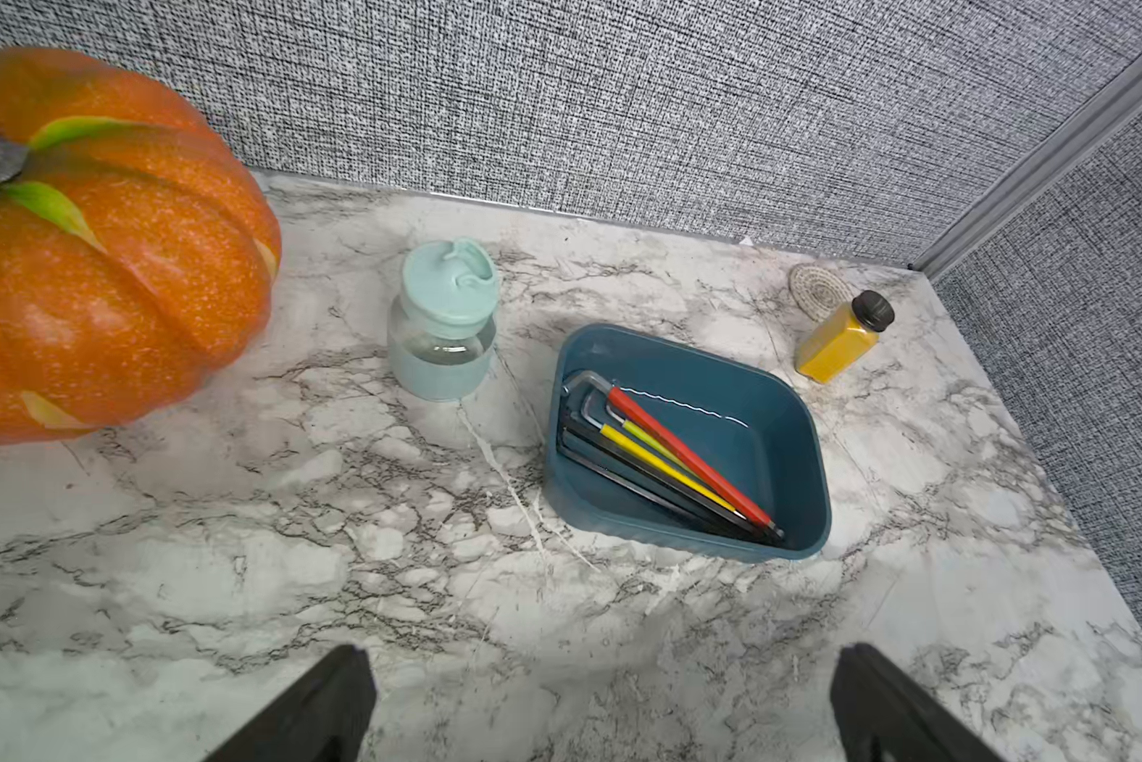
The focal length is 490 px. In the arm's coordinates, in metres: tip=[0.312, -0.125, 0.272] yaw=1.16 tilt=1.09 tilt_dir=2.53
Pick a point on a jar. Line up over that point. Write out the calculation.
Jar: pixel (440, 333)
Where the gripper would land: (444, 711)
Offset right in the picture ≈ -0.043 m
Offset up in the picture ≈ 0.202 m
Picture right, in the arm's axes = (cos(yaw), sin(yaw)) = (cos(1.16), sin(1.16)) = (0.399, 0.917)
Picture up, in the arm's axes = (-sin(yaw), cos(yaw)) = (-0.917, 0.399)
Move = offset right × picture right + offset up × picture up = -0.043 × (0.399, 0.917) + 0.202 × (-0.917, 0.399) = (-0.202, 0.041) m
Target = tip + move = (0.312, -0.125) + (-0.202, 0.041) = (0.110, -0.084) m
Length of the move = √((-0.202)² + 0.041²) = 0.206 m
Lined up before the move (within 0.02 m)? 0.206 ≥ 0.02, so no
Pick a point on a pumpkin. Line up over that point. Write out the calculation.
Pumpkin: pixel (82, 254)
Where the gripper would land: (444, 711)
Offset right in the picture ≈ -0.211 m
Offset up in the picture ≈ 0.171 m
Picture right, in the arm's axes = (cos(yaw), sin(yaw)) = (cos(1.16), sin(1.16)) = (0.399, 0.917)
Picture up, in the arm's axes = (-sin(yaw), cos(yaw)) = (-0.917, 0.399)
Move = offset right × picture right + offset up × picture up = -0.211 × (0.399, 0.917) + 0.171 × (-0.917, 0.399) = (-0.241, -0.125) m
Target = tip + move = (0.312, -0.125) + (-0.241, -0.125) = (0.071, -0.250) m
Length of the move = √((-0.241)² + (-0.125)²) = 0.271 m
Lined up before the move (within 0.02 m)? 0.271 ≥ 0.02, so no
